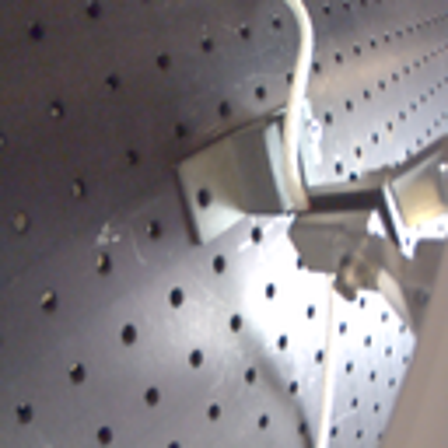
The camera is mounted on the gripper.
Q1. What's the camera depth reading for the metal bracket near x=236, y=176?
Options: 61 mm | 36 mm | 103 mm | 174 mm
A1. 174 mm

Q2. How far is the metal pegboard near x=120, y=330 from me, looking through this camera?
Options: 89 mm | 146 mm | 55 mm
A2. 146 mm

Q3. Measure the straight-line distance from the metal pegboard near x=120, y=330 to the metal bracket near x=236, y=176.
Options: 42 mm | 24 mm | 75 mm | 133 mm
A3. 75 mm

